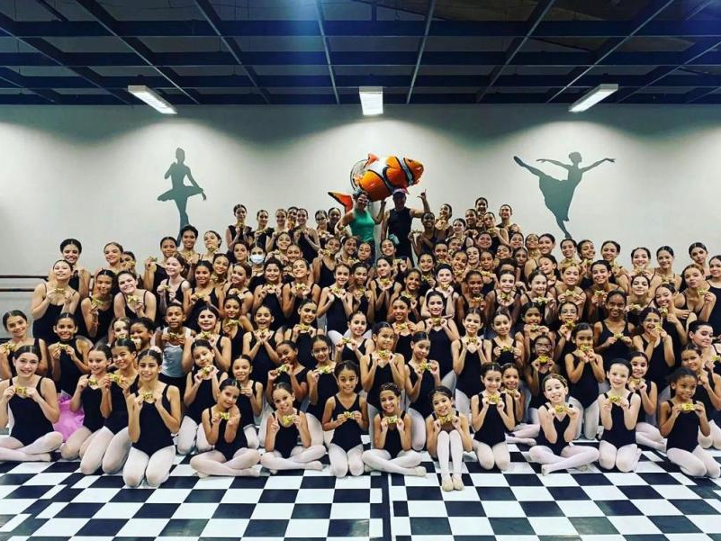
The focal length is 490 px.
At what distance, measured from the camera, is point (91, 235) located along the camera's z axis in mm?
9556

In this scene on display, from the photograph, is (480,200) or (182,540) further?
(480,200)

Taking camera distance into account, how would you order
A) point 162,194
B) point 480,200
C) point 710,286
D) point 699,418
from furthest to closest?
point 162,194, point 480,200, point 710,286, point 699,418

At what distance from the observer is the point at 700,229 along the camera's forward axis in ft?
30.4

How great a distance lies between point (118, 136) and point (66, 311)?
525cm

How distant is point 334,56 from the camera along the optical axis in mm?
6901

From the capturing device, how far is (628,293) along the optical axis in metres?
5.89

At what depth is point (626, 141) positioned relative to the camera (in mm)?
9209

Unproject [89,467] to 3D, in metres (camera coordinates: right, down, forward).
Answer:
(-2.28, 1.66, 4.20)

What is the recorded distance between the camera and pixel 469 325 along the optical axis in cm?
481

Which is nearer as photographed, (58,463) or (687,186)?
(58,463)

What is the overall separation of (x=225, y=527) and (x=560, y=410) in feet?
9.20

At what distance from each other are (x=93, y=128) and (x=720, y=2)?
10.2 meters

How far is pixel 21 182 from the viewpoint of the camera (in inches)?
375

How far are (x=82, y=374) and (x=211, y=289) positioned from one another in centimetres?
154

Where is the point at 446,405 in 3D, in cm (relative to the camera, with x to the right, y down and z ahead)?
(73, 113, 411)

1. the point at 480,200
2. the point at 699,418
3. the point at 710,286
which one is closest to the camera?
the point at 699,418

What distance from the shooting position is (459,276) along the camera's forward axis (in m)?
5.87

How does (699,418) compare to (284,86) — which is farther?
(284,86)

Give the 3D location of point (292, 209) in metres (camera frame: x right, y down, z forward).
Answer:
(-1.08, -0.98, 7.94)

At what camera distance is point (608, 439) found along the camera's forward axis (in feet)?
14.3

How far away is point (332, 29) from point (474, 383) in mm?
4443

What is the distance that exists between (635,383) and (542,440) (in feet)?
3.18
